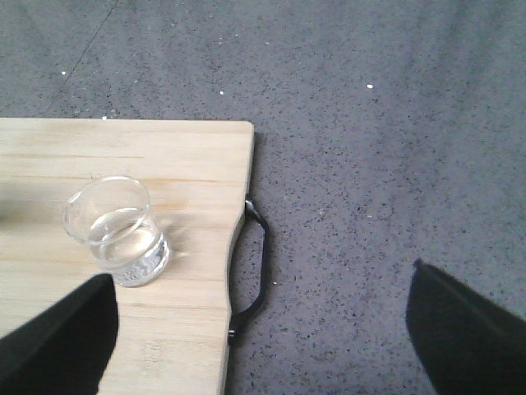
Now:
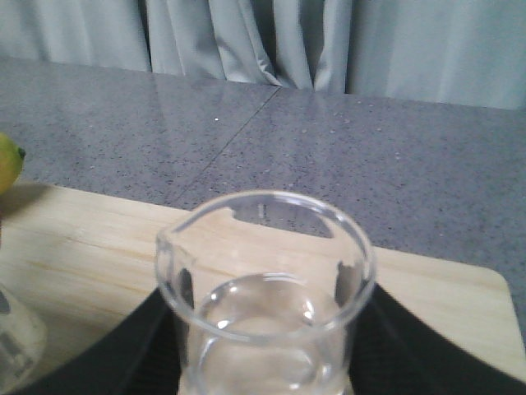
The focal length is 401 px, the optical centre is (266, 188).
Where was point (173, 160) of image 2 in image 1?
[41, 75]
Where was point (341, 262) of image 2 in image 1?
moved
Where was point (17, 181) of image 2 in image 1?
out of view
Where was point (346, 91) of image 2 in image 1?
out of view
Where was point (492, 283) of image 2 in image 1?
[245, 130]
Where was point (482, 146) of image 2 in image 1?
[286, 19]
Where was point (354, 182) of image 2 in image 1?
[184, 70]
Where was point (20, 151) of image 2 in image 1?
out of view
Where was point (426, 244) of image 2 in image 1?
[224, 111]
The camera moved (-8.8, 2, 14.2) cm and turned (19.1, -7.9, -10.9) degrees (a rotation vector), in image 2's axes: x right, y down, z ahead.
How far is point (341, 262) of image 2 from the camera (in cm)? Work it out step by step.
Same point in image 1: it moved, so can't triangulate
Estimated depth ≈ 11.5 cm
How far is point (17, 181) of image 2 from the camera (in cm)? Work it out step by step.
Same point in image 1: out of view, so can't triangulate
Estimated depth ≈ 29.5 cm
